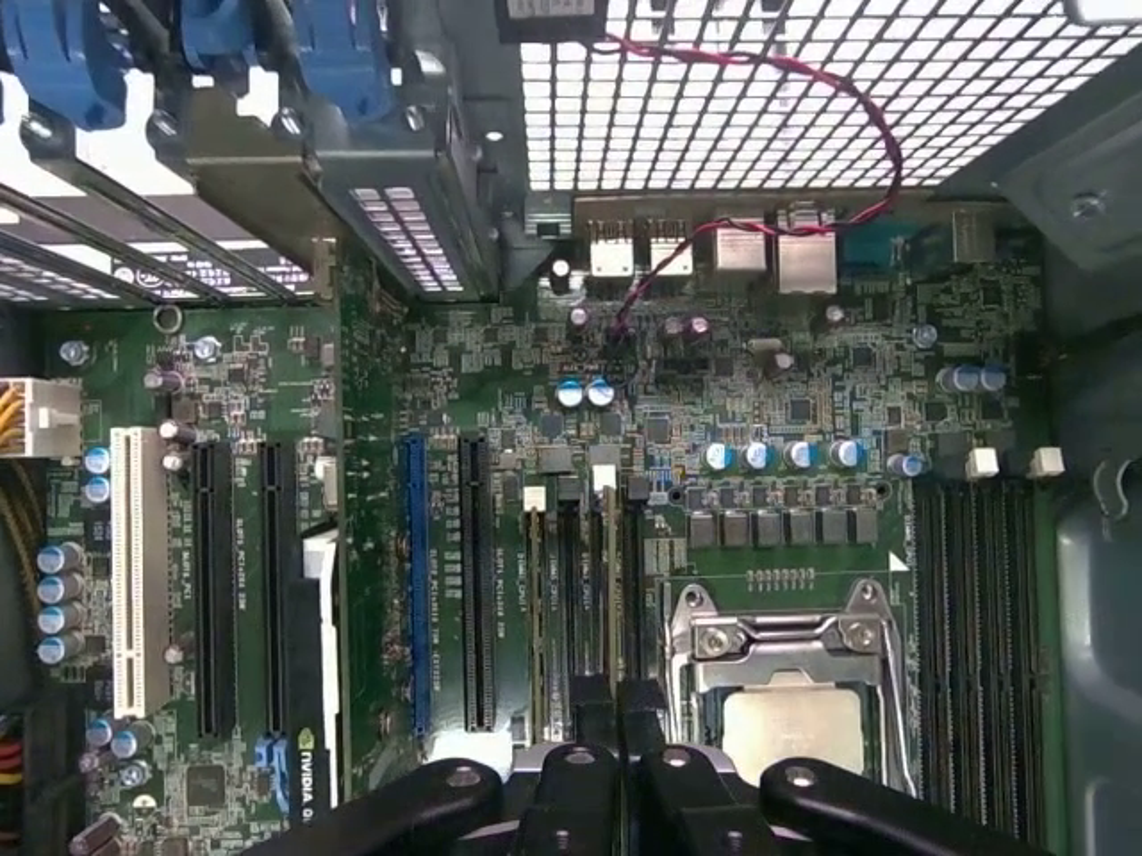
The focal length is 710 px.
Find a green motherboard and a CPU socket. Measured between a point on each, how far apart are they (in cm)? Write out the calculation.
Green motherboard: at (803, 384), depth ≈ 22.7 cm
CPU socket: at (796, 705), depth ≈ 21.6 cm
Gap across the image ≈ 10.0 cm
Depth gap = 22.7 - 21.6 = 1.1 cm
Straight-line distance = √(gap across the image² + depth gap²) = √(10.0² + 1.1²) = 10.1 cm
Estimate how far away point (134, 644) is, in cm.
20.4
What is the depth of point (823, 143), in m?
0.162
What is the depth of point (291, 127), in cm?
11.4
